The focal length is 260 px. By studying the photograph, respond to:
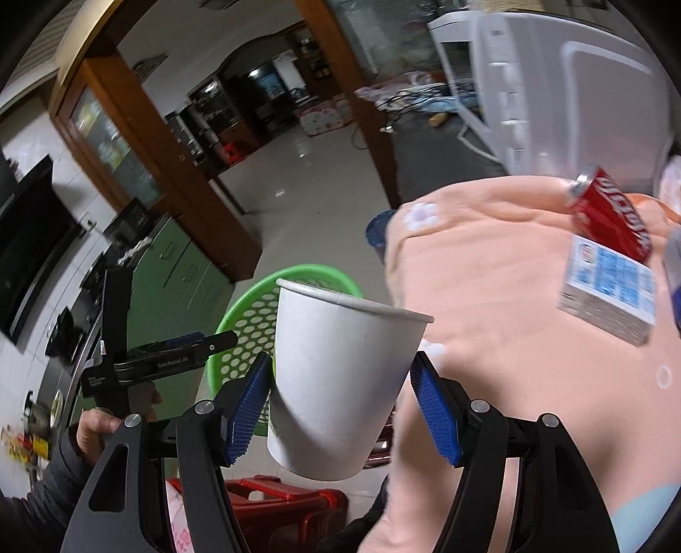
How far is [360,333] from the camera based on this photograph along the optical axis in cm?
8.8

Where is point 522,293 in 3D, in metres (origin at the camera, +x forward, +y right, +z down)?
(0.206, 0.174, 0.003)

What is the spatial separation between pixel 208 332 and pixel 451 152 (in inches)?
63.18

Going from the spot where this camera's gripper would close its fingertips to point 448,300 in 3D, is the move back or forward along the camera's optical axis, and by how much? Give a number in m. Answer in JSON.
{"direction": "forward", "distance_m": 0.108}

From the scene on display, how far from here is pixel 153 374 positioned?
16.4 cm

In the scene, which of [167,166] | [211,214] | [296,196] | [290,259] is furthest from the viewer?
[296,196]

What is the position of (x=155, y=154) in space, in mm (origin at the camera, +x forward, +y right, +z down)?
(1065, -1051, -774)

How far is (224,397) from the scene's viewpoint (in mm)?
81

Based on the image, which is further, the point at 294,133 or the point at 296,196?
the point at 294,133

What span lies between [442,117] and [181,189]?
141.9 centimetres

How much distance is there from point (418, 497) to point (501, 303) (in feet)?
0.598

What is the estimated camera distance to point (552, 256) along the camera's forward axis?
210 millimetres

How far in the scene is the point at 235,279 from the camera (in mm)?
1795

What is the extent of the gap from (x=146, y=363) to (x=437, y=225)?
1.096ft

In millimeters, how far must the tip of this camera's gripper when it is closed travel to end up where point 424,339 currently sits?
126

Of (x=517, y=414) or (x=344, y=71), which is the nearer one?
(x=517, y=414)

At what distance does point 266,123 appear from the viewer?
15.722 feet

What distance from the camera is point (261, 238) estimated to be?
82.27 inches

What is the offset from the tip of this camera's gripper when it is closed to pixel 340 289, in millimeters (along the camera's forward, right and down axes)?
(249, 0, -38)

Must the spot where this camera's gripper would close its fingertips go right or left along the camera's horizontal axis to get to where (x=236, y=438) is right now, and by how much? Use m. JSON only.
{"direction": "left", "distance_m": 0.035}

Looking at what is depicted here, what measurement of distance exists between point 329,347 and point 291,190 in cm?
266.2

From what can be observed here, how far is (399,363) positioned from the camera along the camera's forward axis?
97mm

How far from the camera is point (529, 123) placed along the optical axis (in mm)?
178

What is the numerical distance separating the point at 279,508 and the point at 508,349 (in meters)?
0.692

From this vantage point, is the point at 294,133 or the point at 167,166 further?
the point at 294,133

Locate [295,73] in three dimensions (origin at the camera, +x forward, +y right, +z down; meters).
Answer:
(3.861, -0.888, -4.341)

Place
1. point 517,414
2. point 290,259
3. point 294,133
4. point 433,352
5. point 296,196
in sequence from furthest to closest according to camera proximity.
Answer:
point 294,133, point 296,196, point 290,259, point 433,352, point 517,414
